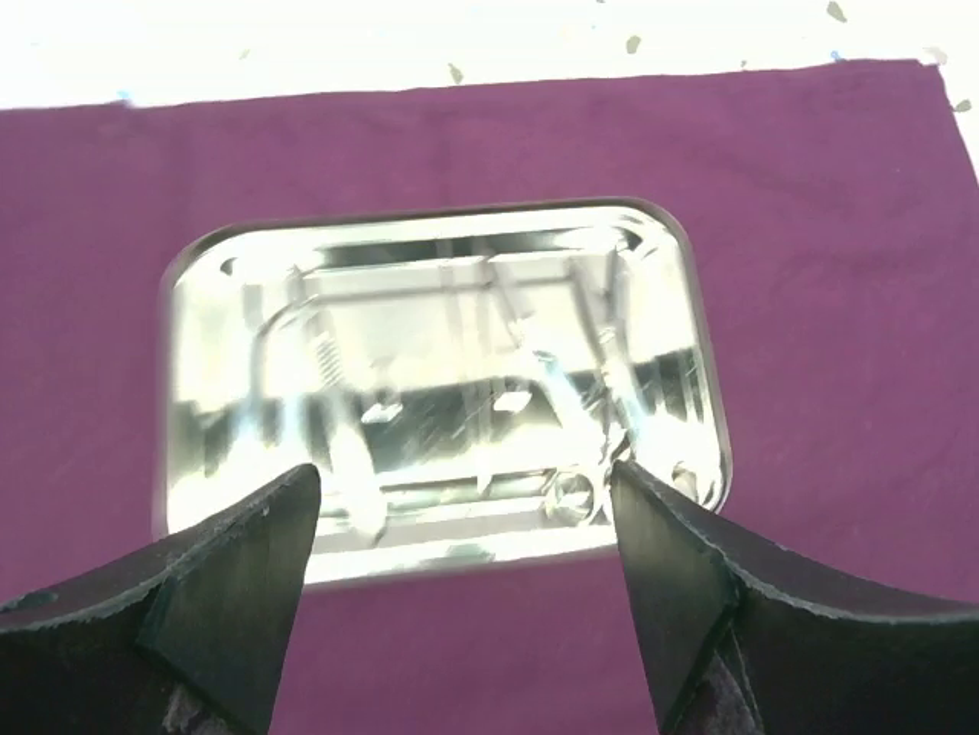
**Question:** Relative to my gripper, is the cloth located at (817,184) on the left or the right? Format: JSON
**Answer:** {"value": "right"}

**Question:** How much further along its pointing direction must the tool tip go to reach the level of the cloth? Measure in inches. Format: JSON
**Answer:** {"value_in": 7.8}

